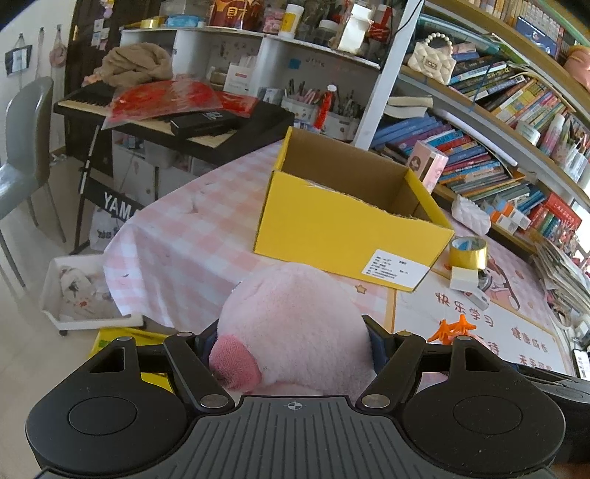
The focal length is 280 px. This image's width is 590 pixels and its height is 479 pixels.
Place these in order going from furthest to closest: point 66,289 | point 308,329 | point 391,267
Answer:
point 66,289
point 391,267
point 308,329

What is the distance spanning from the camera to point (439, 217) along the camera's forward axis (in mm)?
355

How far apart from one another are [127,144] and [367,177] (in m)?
1.202

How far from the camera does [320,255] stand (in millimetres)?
343

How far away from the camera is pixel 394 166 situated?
473mm

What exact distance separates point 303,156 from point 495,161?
2.154ft

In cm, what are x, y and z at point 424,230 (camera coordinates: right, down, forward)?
(15.9, -3.0, 31.6)

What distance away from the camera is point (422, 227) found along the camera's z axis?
31.3 cm

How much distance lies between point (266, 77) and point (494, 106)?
2.529 ft

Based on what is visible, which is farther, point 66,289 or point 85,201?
point 85,201

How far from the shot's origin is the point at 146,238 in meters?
0.333

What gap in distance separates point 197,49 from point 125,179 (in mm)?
730

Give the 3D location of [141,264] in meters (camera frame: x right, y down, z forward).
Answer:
(-0.236, 0.014, 0.372)

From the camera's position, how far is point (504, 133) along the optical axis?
0.634m

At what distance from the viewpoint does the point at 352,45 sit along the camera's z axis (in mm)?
546

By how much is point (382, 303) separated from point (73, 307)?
3.736 ft

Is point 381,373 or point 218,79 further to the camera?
point 218,79

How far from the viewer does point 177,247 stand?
0.323 meters

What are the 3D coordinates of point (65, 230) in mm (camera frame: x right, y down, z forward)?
(-1298, -137, 1142)

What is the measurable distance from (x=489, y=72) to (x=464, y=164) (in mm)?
319

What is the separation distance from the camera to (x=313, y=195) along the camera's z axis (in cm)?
28.8

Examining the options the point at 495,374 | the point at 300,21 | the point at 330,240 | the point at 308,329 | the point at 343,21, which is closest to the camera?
the point at 495,374

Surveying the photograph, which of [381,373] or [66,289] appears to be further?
[66,289]
